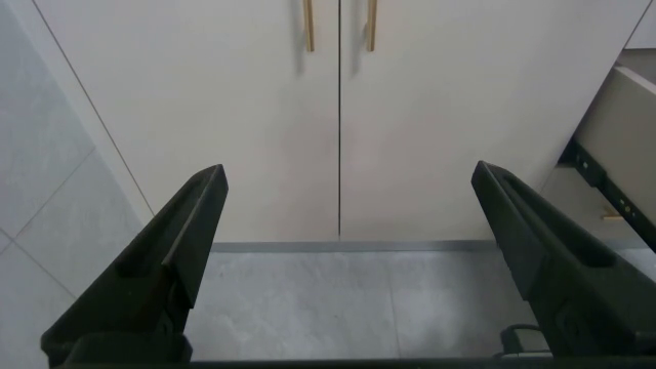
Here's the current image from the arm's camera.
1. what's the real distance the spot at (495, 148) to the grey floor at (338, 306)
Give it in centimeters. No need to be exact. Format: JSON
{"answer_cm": 48}
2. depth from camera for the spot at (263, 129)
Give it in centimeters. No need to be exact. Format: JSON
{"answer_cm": 55}
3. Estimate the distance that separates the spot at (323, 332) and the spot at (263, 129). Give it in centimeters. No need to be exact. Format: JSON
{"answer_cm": 46}
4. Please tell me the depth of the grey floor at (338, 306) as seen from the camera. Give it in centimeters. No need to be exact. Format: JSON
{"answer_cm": 77}
